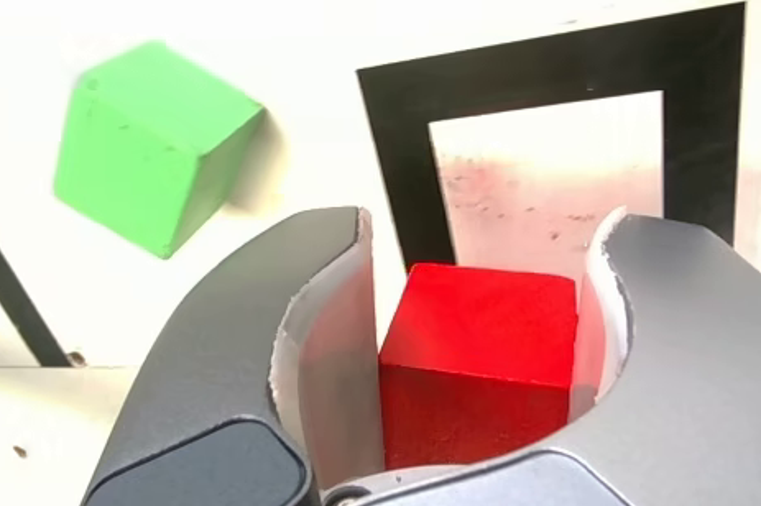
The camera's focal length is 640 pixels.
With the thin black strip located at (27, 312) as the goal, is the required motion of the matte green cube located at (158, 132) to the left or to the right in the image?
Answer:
Left.
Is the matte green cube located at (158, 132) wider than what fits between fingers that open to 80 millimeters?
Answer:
No.
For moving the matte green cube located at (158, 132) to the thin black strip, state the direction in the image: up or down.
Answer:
Down.
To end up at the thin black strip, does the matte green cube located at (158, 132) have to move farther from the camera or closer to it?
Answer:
Farther.
